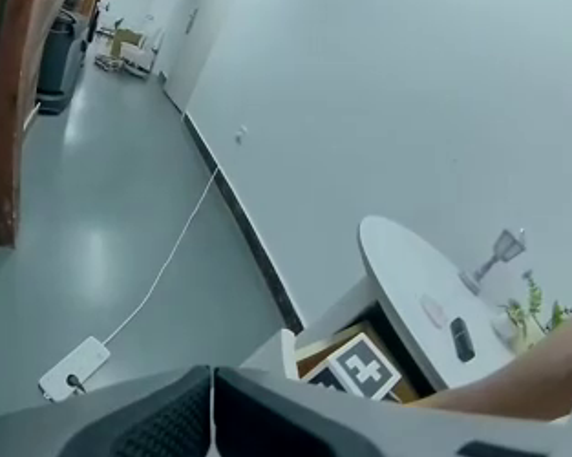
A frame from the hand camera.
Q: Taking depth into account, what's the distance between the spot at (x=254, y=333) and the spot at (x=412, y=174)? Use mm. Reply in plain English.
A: From the spot at (x=254, y=333) to the spot at (x=412, y=174) it is 885 millimeters.
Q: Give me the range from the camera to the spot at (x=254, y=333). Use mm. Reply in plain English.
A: The spot at (x=254, y=333) appears at a camera distance of 1160 millimeters.
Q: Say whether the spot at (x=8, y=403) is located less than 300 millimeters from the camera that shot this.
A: No
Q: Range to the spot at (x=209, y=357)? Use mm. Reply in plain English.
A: Seen from the camera, the spot at (x=209, y=357) lies at a depth of 936 millimeters.
